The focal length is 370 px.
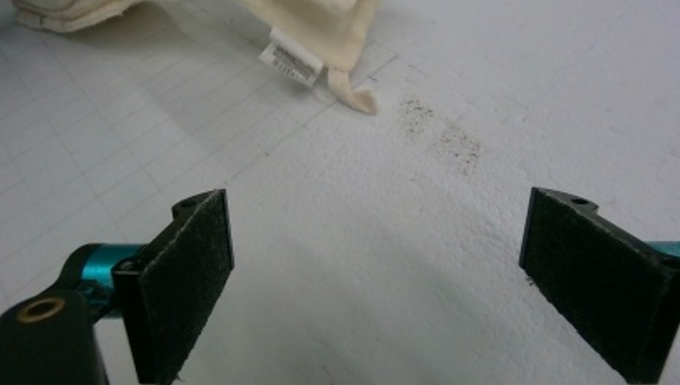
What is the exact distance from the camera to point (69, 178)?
0.580ft

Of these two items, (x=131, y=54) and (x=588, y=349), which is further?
(x=131, y=54)

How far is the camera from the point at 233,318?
13.2 cm

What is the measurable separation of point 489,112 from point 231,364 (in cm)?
15.5

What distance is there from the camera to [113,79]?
0.216 m

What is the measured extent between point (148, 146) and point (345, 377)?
145mm

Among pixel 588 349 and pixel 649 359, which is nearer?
pixel 649 359

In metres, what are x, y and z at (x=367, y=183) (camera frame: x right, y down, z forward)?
(0.012, -0.004, 0.160)

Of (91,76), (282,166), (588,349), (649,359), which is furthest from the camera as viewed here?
(91,76)

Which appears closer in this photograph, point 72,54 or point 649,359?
point 649,359

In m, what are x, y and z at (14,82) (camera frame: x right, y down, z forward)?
(-0.202, -0.068, 0.224)

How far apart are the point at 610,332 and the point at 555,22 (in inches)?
7.82

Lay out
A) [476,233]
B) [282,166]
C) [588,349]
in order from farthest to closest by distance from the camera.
[282,166]
[476,233]
[588,349]

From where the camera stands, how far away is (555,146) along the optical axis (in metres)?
0.162

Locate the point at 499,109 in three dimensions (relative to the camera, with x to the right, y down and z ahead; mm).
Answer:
(77, -40, 176)

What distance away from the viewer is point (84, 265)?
70 mm

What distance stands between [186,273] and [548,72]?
19.4cm

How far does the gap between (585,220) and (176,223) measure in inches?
3.45

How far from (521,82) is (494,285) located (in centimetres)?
11.0

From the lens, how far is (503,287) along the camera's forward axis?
130 millimetres

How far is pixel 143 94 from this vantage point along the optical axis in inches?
8.11

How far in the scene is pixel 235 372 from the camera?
0.122 meters

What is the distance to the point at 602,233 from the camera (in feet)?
0.237
